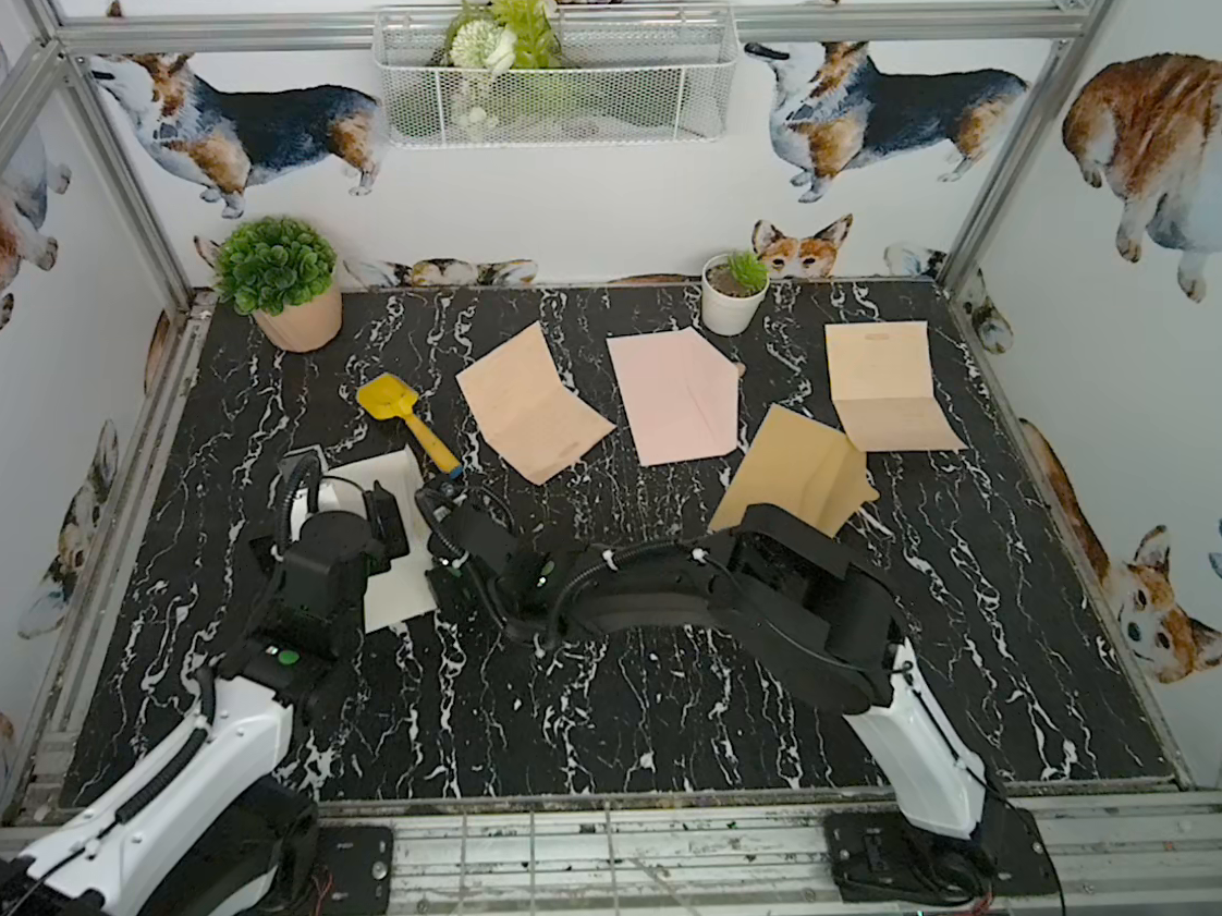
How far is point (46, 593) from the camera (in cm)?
92.7
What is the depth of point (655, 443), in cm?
105.8
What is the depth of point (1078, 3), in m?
0.93
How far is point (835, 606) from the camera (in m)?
0.55
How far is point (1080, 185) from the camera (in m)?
1.00
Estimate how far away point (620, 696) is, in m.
0.86
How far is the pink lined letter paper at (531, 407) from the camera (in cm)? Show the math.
Actual size ≈ 18.1 cm
Edges: (489, 351), (573, 463)
Size in pixels = √((573 − 489)² + (463 − 351)²) = 140 px
Focal length ≈ 810 px
Depth = focal length × actual size / size in pixels = 810 × 18.1 / 140 = 104.7 cm
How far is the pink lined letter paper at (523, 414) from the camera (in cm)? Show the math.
Actual size ≈ 13.0 cm
Edges: (486, 442), (560, 386)
Size in pixels = √((560 − 486)² + (442 − 386)²) = 93 px
Depth = focal length × actual size / size in pixels = 810 × 13.0 / 93 = 113.2 cm
